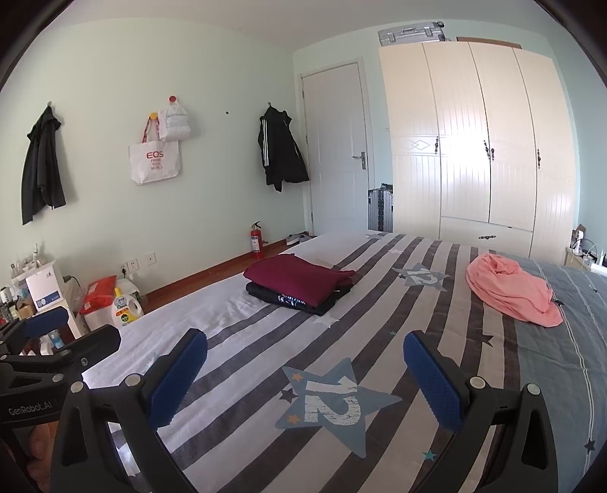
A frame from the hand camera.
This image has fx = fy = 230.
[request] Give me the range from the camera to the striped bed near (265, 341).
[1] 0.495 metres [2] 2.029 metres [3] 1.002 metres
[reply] 1
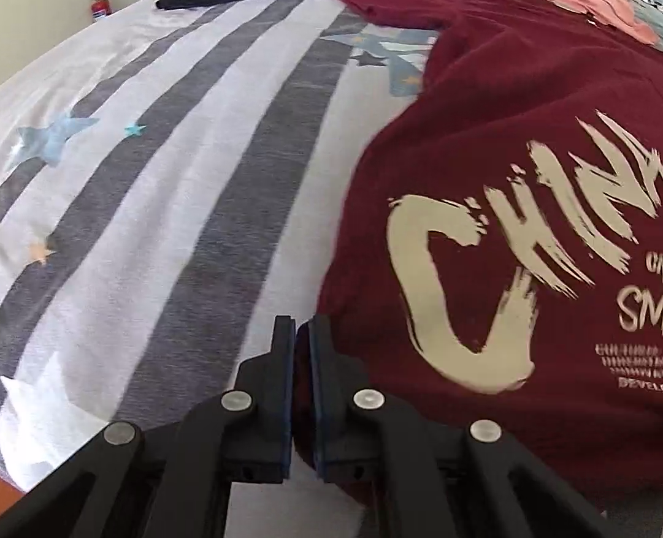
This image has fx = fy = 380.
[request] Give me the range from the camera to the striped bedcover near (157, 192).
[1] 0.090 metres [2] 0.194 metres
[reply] 2
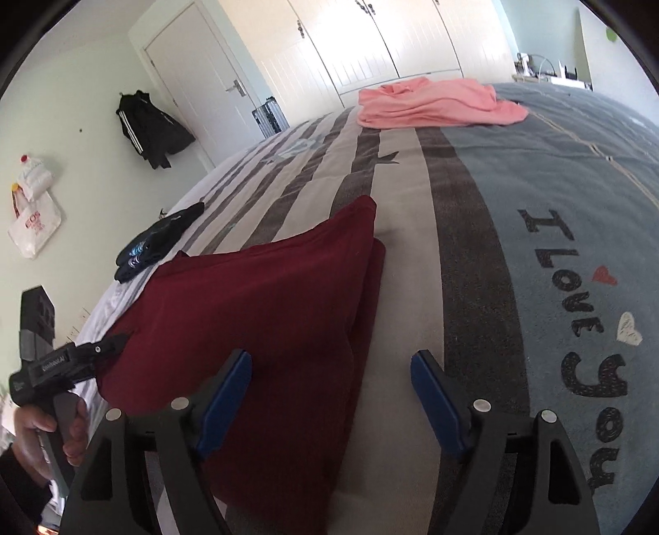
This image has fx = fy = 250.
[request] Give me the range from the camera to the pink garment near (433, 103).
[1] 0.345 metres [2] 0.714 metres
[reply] 1
